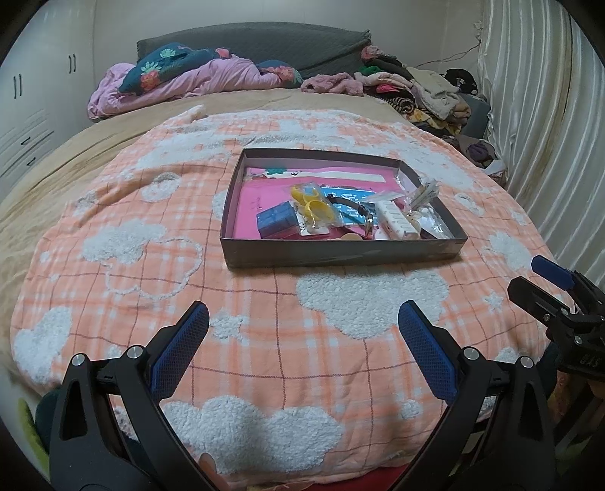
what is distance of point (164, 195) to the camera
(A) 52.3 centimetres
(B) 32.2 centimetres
B

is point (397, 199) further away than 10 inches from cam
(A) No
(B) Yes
B

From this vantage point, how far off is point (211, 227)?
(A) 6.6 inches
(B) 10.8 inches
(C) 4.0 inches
B

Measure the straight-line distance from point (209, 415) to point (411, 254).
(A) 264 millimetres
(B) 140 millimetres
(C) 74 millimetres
A

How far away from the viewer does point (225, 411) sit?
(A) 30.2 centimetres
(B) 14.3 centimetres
B

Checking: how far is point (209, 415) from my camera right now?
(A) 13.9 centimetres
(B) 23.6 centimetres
A

